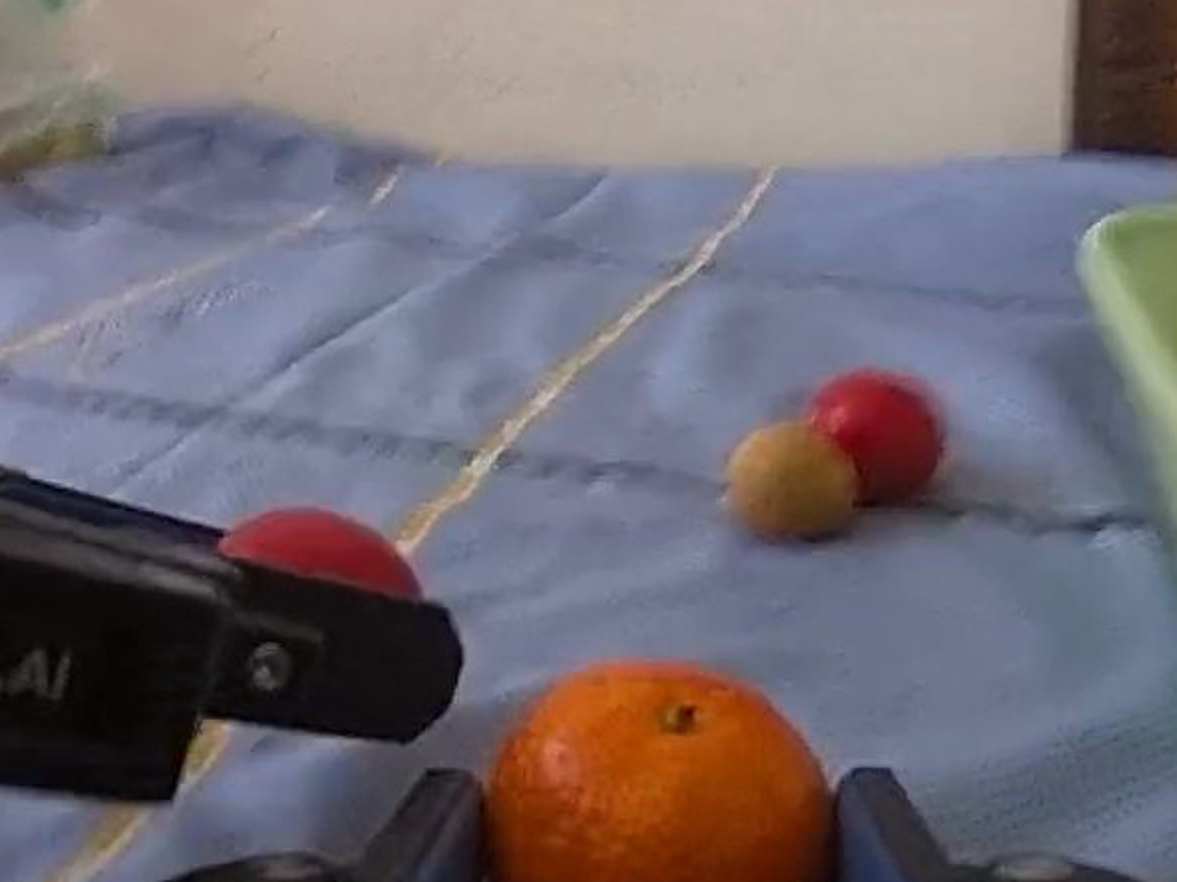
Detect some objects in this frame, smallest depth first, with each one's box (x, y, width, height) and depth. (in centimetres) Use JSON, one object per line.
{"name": "small brown fruit", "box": [726, 421, 134, 120], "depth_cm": 27.6}
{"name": "red fruit", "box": [806, 371, 138, 132], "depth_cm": 29.1}

